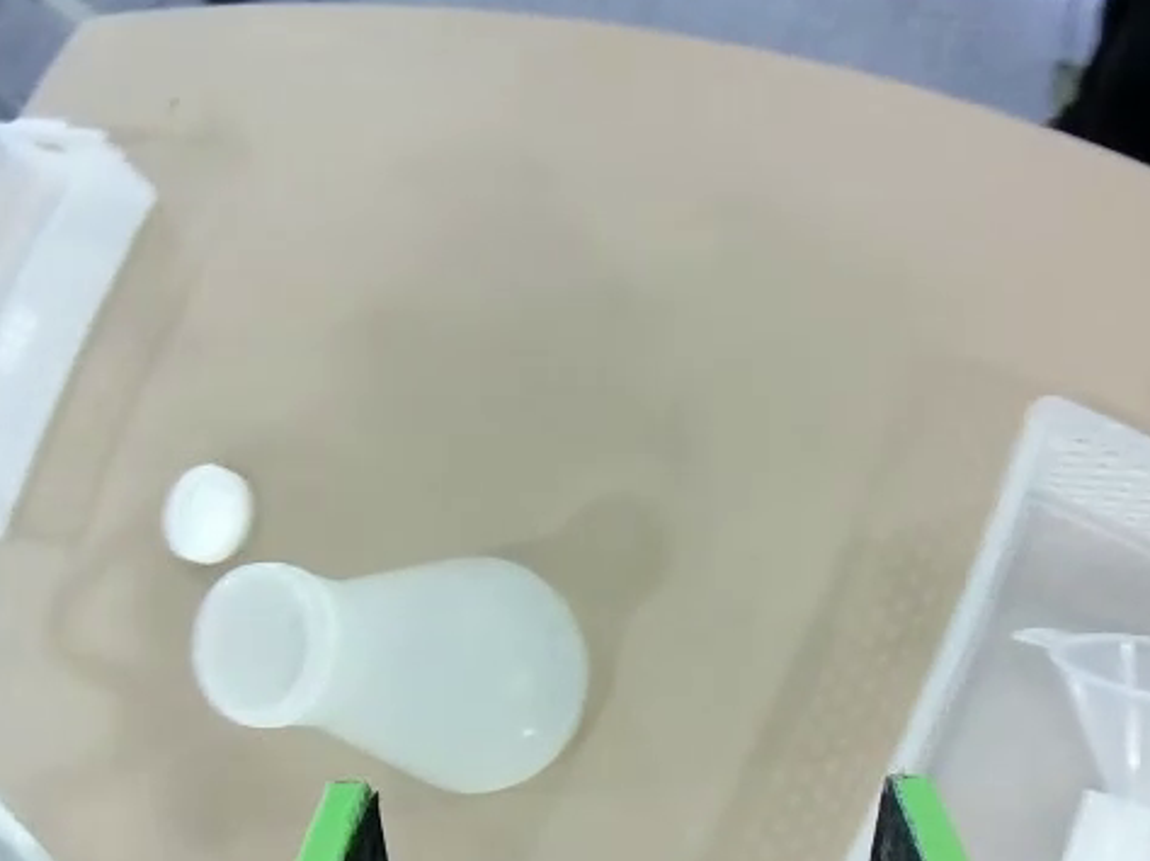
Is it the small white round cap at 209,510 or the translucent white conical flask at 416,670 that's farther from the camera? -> The small white round cap.
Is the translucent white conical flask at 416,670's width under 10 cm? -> Yep.
